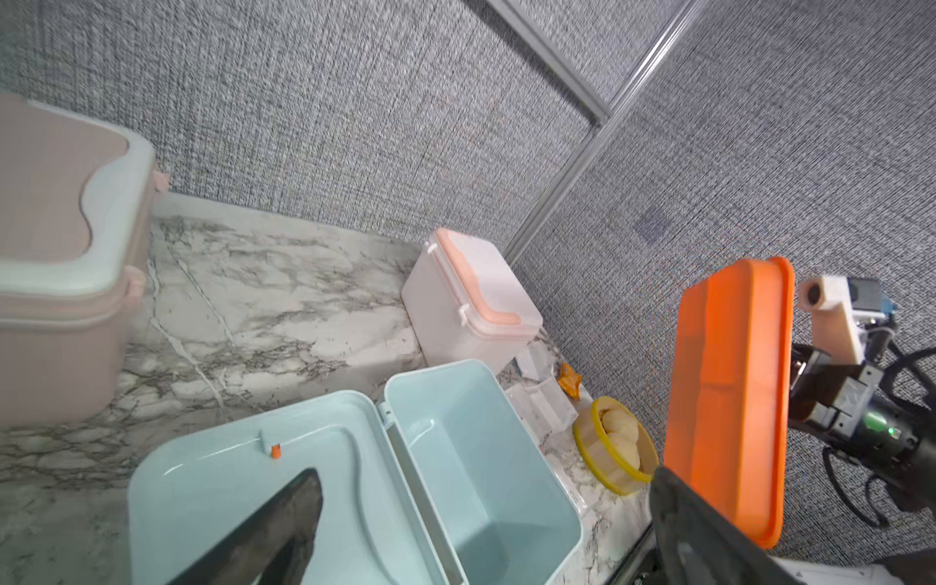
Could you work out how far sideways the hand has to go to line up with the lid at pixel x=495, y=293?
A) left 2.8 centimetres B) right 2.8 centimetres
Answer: B
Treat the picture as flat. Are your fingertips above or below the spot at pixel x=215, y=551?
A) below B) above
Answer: B
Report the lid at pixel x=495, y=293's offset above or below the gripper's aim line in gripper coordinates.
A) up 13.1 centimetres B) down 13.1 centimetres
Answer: B
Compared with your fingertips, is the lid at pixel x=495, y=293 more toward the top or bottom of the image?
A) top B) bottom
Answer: A
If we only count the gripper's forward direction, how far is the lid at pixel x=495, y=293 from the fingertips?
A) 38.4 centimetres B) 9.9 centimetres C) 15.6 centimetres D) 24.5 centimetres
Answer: A
